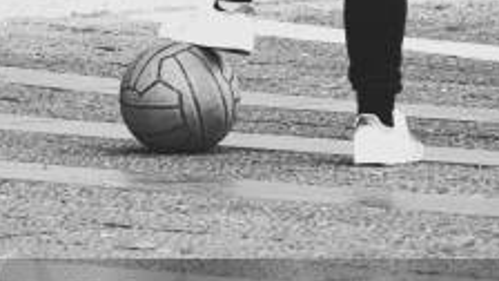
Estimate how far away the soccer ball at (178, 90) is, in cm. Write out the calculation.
Edges: (117, 97), (239, 97)
Physical size ≈ 31.4 cm
Size in pixels = 239 - 117 = 122 px
Focal length ≈ 6010 px
Depth = focal length · physical size / size in pixels = 6010 · 31.4 / 122 = 1546.8 cm
